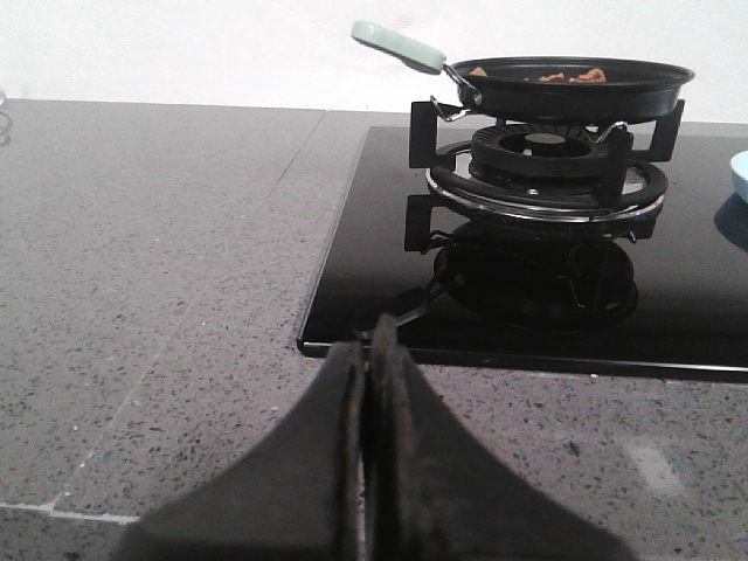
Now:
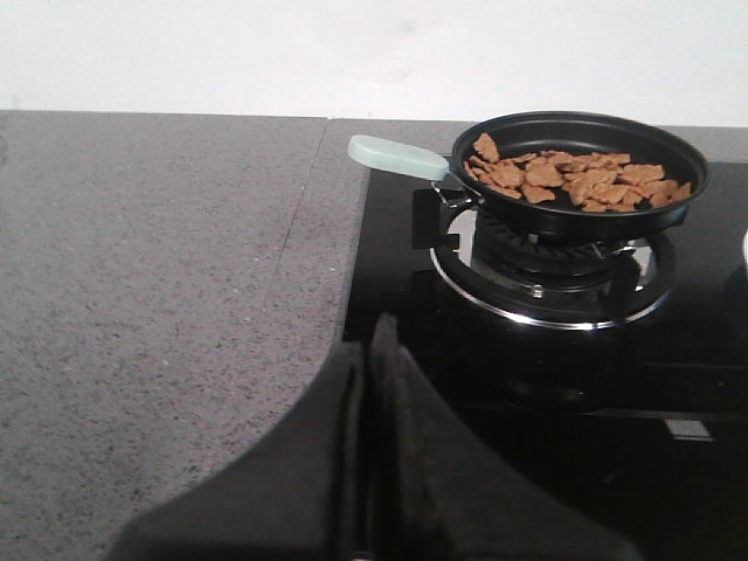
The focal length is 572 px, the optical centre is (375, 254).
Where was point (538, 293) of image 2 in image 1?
[534, 192]
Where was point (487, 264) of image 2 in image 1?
[483, 181]
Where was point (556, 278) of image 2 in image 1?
[550, 183]
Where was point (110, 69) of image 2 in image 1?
[120, 59]
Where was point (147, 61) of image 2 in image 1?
[156, 51]
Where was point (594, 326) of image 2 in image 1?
[590, 219]
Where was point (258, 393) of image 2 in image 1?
[254, 260]
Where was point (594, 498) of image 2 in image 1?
[599, 320]
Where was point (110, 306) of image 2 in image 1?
[106, 207]
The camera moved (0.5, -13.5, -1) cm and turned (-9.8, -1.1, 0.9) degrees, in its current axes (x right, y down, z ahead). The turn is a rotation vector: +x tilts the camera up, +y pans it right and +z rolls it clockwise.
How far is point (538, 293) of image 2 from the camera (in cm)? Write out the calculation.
Match in image 1: (534, 192)
Lens distortion: small
Without the rotation = (534, 192) rotated by (9.8, 1.1, -0.9) degrees = (550, 87)
Shift in y = 87 - 293 = -206 px
Pixels from centre = 87 - 254 = -167 px
Depth = (focal length * move down - pixels from centre * move ahead) / shift = (572 * (-13.5) - (-167) * (-1)) / (-206) = (-7722 - 167) / (-206) = -7889 / (-206) = 38.3 cm
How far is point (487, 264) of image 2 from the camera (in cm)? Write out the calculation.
Match in image 1: (483, 181)
Lens distortion: small
Without the rotation = (483, 181) rotated by (9.8, 1.1, -0.9) degrees = (497, 76)
Shift in y = 76 - 264 = -188 px
Pixels from centre = 76 - 254 = -178 px
Depth = (focal length * move down - pixels from centre * move ahead) / shift = (572 * (-13.5) - (-178) * (-1)) / (-188) = (-7722 - 178) / (-188) = -7900 / (-188) = 42.0 cm
